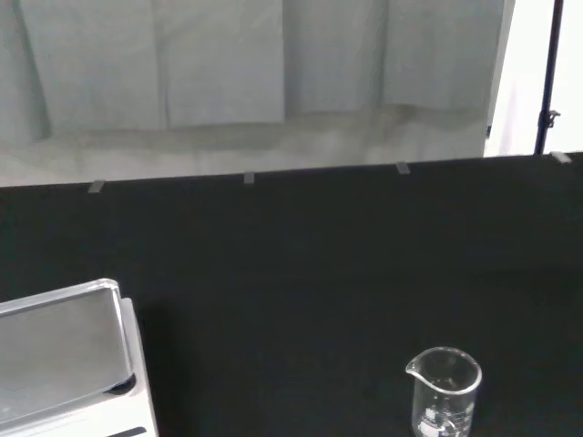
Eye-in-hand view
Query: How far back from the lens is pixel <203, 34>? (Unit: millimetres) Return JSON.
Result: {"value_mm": 1049}
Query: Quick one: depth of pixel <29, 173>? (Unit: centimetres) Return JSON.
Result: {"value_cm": 120.6}
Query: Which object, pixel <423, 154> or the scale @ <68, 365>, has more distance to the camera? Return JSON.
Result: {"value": "pixel <423, 154>"}
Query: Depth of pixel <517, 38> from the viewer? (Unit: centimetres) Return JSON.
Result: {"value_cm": 121.4}
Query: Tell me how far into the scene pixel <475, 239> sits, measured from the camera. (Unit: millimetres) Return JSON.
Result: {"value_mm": 752}
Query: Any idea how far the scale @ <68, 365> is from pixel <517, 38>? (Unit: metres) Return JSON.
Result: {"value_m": 1.117}
